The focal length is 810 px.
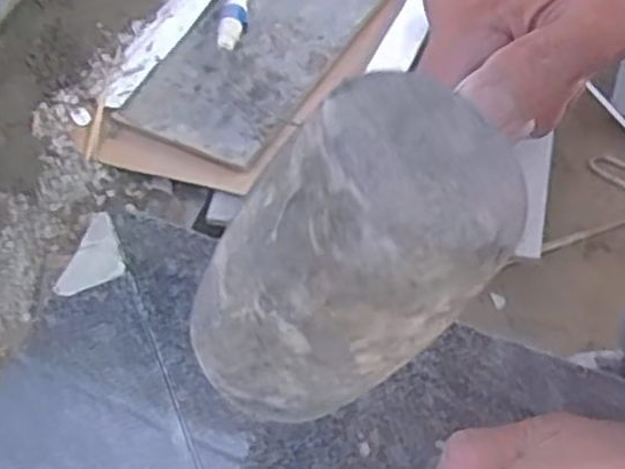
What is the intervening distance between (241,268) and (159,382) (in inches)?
5.36

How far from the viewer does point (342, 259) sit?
0.18m

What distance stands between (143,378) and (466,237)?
0.19m

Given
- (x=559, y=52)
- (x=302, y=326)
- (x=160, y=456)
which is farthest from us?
(x=160, y=456)

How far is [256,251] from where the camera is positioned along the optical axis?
195 mm

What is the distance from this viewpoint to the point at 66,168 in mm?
1708

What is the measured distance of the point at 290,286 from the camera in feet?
0.62

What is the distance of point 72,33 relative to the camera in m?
1.88

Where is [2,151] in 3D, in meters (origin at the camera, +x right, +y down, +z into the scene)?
(-0.647, -0.173, 1.708)

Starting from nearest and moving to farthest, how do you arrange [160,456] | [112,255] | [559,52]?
[559,52] < [160,456] < [112,255]

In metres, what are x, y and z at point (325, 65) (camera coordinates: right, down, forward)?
(0.026, -0.347, 1.664)

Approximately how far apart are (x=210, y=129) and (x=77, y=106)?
0.36 metres

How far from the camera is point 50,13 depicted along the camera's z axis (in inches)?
74.65

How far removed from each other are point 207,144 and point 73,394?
1331mm

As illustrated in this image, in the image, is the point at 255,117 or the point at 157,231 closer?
the point at 157,231

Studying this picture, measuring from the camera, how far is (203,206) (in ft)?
5.26

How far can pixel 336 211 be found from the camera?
0.17 m

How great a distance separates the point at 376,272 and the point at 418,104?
0.146 feet

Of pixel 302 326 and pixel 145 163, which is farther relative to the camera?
pixel 145 163

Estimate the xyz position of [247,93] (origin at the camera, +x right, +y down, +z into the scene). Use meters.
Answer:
(-0.134, -0.292, 1.673)

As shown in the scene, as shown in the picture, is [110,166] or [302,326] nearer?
[302,326]

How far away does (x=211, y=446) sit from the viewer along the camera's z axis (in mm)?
308

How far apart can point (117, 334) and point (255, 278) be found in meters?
0.15
